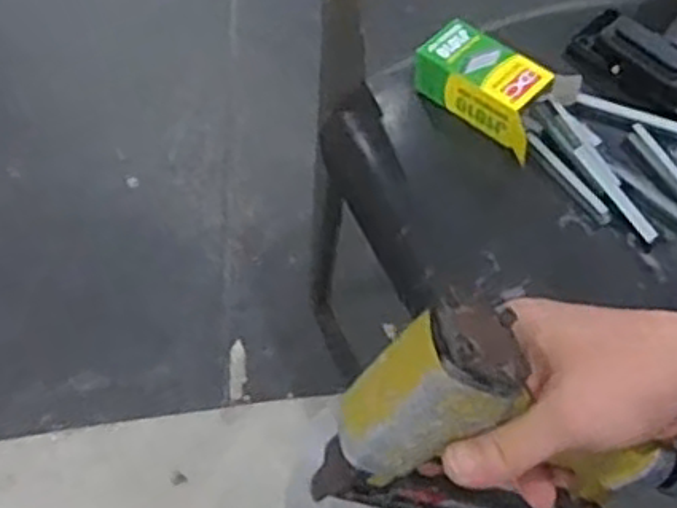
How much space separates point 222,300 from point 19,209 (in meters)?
0.38

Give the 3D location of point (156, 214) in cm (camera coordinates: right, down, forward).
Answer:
(-27.9, -6.1, 141.9)

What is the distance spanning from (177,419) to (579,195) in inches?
25.15

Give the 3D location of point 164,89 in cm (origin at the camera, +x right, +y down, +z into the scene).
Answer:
(-29.9, -28.3, 159.3)

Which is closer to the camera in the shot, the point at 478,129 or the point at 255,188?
the point at 478,129

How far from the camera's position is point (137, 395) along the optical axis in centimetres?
122.9

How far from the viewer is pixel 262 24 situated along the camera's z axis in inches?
65.88

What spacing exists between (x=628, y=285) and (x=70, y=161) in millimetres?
1028

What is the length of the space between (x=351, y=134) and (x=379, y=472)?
0.54 m

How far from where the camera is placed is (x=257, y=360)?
1.27 m

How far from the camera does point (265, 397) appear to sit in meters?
1.24

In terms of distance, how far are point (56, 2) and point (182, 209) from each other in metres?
0.56

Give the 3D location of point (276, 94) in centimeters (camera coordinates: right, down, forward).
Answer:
(-10.6, -27.4, 157.9)

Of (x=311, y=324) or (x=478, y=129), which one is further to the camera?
(x=311, y=324)

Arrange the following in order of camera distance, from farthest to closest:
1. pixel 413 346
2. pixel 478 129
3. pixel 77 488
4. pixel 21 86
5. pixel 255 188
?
pixel 21 86 > pixel 255 188 > pixel 77 488 > pixel 478 129 > pixel 413 346

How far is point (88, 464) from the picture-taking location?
1.18 metres

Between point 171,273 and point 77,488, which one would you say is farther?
point 171,273

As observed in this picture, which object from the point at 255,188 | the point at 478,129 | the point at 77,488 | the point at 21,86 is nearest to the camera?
the point at 478,129

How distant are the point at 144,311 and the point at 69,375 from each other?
133 millimetres

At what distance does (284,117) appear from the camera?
154.4cm

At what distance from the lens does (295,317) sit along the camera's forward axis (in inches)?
51.45

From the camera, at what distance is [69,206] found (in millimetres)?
1444

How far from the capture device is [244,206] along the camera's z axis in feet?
4.67
